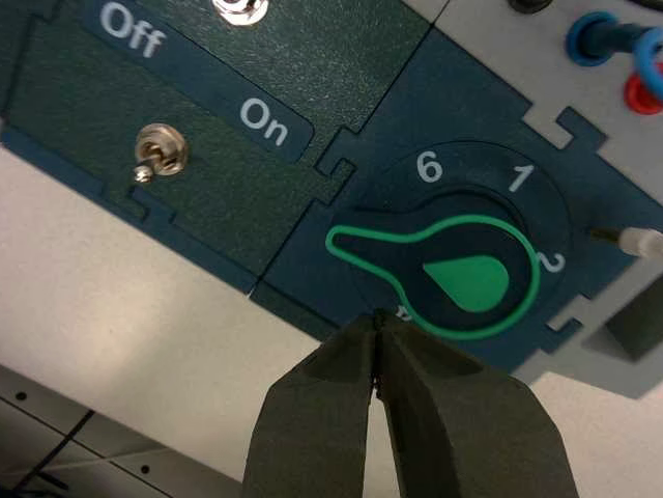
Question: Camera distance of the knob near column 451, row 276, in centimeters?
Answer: 12.9cm.

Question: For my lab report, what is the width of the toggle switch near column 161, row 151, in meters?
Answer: 0.016m.

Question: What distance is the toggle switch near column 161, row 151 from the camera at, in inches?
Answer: 5.4in.

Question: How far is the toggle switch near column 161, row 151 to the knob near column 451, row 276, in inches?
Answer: 3.8in.

